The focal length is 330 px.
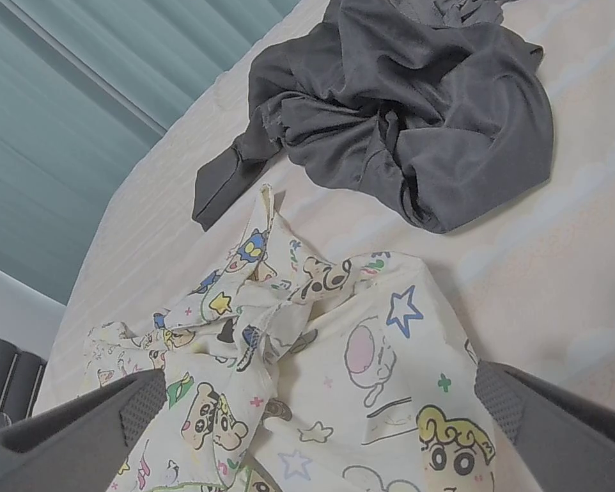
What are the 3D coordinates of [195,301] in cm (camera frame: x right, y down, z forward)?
(-10.3, 5.3, 30.0)

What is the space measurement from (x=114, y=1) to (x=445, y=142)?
1520 millimetres

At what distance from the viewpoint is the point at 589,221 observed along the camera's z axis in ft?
0.48

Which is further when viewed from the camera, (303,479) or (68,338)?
(68,338)

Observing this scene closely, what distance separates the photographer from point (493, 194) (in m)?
0.17

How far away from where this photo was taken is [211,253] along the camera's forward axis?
1.348 ft

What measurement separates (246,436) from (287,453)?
0.03 metres

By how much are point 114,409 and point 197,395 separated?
0.687 feet

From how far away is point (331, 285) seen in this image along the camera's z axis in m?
0.21

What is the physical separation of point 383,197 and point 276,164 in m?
0.20

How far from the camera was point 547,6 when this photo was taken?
227 millimetres

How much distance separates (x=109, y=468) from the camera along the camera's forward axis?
0.07 metres

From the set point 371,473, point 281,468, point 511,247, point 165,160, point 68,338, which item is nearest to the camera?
point 371,473

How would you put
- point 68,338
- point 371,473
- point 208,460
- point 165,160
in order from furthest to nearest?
point 165,160
point 68,338
point 208,460
point 371,473

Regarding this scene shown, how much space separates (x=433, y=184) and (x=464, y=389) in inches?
4.54

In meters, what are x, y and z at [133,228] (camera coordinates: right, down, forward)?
(-0.438, -0.036, 0.775)

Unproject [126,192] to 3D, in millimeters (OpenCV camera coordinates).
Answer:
(-679, -186, 1133)

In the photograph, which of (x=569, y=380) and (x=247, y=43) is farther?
(x=247, y=43)

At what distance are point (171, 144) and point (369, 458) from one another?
1.07 m

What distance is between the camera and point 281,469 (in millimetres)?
199

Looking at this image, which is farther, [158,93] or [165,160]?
[158,93]

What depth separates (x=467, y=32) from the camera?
0.21 m

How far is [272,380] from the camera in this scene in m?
0.20
